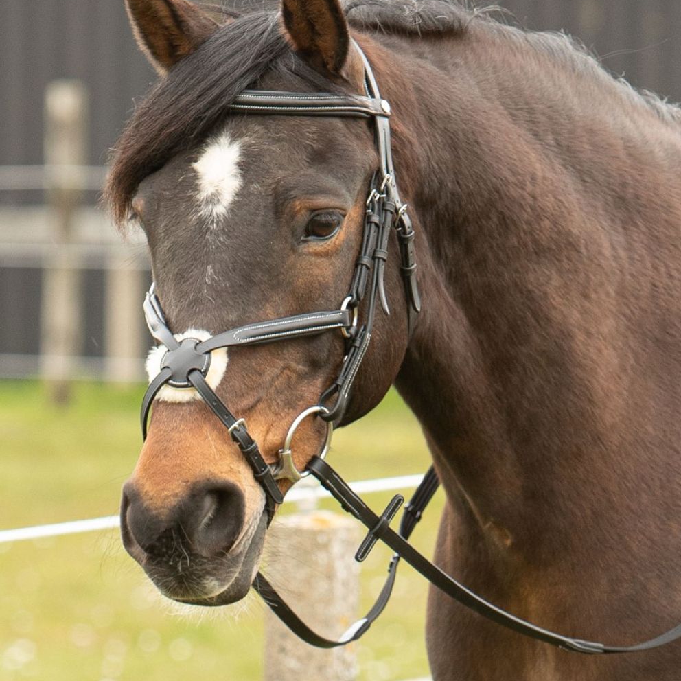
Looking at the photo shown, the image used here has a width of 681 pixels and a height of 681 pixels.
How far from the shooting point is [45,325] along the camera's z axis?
24.9 meters

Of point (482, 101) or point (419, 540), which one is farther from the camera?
point (419, 540)

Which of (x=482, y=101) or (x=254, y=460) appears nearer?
(x=254, y=460)

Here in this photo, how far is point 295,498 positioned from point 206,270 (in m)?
2.85

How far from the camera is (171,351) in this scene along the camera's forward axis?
460 centimetres

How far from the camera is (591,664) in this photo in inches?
210

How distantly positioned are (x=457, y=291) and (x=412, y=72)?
1.60 ft

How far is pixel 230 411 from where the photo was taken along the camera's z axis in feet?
15.0

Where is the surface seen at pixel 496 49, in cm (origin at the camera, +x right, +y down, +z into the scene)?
(36, -67, 569)

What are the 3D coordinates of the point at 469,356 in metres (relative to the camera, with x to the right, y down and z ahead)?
(0.28, 0.03, 5.33)

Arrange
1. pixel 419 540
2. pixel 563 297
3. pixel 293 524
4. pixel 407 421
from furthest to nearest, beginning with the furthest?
pixel 407 421
pixel 419 540
pixel 293 524
pixel 563 297

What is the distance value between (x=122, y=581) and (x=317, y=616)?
7.76 m

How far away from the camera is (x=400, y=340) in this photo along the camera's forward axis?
199 inches

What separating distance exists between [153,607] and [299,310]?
9394 millimetres

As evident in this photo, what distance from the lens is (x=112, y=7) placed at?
2678 centimetres

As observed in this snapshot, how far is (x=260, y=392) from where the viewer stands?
15.4 ft

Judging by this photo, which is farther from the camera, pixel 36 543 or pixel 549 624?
pixel 36 543

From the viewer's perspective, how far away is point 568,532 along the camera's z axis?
5336 millimetres

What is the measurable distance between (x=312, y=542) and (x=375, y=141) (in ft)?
8.55

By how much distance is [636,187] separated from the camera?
5.58m

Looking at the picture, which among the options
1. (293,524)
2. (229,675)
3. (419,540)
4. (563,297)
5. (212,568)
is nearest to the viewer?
(212,568)

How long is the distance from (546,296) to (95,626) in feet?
26.5

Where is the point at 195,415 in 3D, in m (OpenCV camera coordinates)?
(-0.27, 0.14, 4.52)
